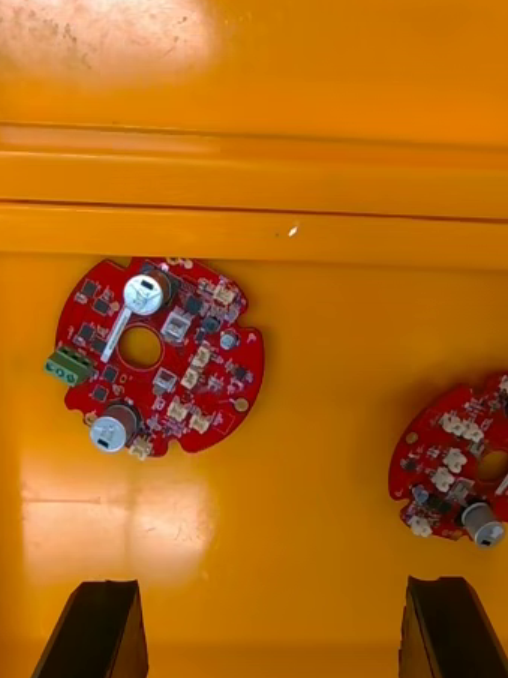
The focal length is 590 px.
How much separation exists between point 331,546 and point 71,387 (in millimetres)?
153

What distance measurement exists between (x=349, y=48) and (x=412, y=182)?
0.259 ft

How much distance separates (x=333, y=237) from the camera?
0.603 feet

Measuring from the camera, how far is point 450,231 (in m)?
0.183

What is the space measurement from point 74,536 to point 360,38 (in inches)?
10.39

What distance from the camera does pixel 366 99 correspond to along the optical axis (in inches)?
8.99

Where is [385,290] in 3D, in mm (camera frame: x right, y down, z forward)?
(58, -21, 255)

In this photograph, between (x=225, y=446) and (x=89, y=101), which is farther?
(x=225, y=446)

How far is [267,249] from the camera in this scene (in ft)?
0.607

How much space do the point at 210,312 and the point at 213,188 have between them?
7.8 cm

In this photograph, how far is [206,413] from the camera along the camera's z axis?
0.261 metres

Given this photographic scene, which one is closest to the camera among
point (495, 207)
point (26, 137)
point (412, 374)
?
point (495, 207)

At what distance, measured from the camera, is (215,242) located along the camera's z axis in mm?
184

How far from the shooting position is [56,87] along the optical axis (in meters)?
0.227

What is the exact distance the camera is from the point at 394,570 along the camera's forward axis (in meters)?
0.312

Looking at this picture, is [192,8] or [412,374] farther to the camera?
[412,374]

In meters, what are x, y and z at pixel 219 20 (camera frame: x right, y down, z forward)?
(-0.013, -0.121, 0.219)

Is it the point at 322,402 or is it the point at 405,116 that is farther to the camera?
the point at 322,402

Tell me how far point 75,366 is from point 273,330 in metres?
0.086

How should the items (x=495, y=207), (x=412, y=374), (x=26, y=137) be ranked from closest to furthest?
(x=495, y=207) < (x=26, y=137) < (x=412, y=374)

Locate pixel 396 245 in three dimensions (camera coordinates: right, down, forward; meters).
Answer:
(0.045, -0.030, 0.185)

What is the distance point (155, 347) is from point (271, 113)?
0.110m

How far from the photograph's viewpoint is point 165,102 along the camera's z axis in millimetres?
229
